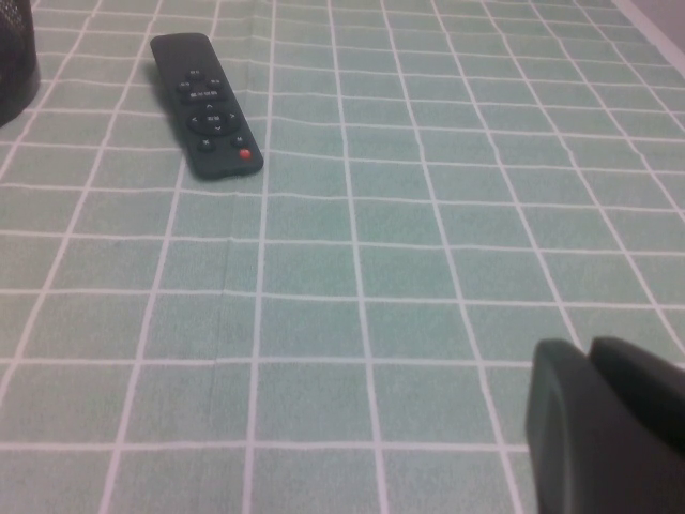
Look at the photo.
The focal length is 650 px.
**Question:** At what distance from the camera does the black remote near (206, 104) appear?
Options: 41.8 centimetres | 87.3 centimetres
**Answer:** 41.8 centimetres

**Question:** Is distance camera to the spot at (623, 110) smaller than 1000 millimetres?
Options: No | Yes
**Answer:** Yes

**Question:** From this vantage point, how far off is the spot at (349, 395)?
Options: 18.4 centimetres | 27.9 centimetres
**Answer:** 27.9 centimetres

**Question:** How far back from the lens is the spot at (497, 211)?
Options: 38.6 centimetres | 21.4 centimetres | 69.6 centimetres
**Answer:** 38.6 centimetres

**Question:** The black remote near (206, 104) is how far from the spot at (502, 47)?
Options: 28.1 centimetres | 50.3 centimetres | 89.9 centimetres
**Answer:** 28.1 centimetres

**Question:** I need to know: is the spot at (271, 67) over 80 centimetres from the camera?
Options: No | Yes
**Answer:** No

